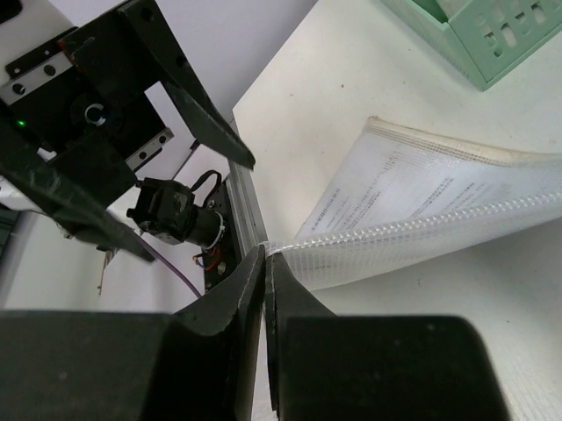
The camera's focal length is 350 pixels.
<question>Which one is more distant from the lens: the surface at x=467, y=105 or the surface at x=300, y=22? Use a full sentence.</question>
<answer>Checking the surface at x=467, y=105 against the surface at x=300, y=22, the farther from the camera turns out to be the surface at x=300, y=22.</answer>
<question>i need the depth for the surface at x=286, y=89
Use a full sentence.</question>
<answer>The distance from the camera to the surface at x=286, y=89 comes out to 599 millimetres.</answer>
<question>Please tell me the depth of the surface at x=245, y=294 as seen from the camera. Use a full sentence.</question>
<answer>The surface at x=245, y=294 is at a depth of 91 millimetres.</answer>
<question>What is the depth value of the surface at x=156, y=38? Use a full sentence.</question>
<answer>The surface at x=156, y=38 appears at a camera distance of 219 millimetres.</answer>
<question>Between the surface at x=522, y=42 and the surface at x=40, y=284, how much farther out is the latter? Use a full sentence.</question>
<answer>The range offset of the surface at x=40, y=284 beyond the surface at x=522, y=42 is 2082 millimetres.</answer>
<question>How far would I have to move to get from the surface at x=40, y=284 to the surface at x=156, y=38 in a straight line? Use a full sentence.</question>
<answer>The straight-line distance between the surface at x=40, y=284 and the surface at x=156, y=38 is 2749 millimetres.</answer>
